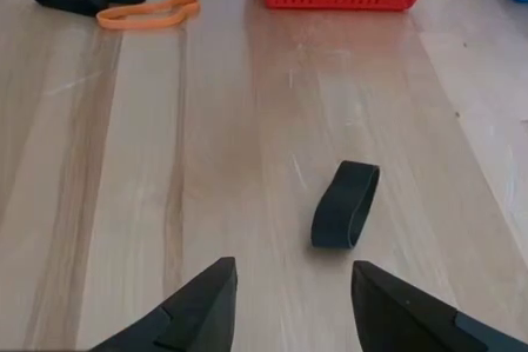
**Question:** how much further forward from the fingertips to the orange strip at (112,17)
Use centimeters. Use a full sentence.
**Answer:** Moving straight along its axis, the tool tip reaches the level of the orange strip at (112,17) after 22.4 centimeters.

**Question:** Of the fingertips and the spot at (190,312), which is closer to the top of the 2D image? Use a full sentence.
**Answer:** The fingertips are closer to the top edge than the spot at (190,312).

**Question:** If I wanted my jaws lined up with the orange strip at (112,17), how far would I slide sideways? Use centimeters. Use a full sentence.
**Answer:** Lining my fingers up with the orange strip at (112,17) takes a sideways move of 12.5 centimeters to the left.

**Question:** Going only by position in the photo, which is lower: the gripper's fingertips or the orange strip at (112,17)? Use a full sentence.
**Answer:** In the photo, the gripper's fingertips appear lower than the orange strip at (112,17).

